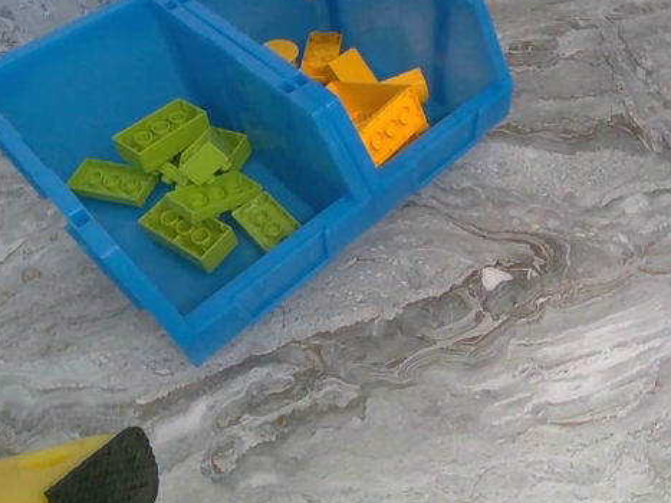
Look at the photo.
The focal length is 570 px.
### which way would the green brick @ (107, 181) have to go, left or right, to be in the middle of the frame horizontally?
right

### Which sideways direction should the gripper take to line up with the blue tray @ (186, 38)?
left

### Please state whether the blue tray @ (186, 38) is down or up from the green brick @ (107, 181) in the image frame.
up

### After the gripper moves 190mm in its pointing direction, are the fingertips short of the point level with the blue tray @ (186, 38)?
Yes.

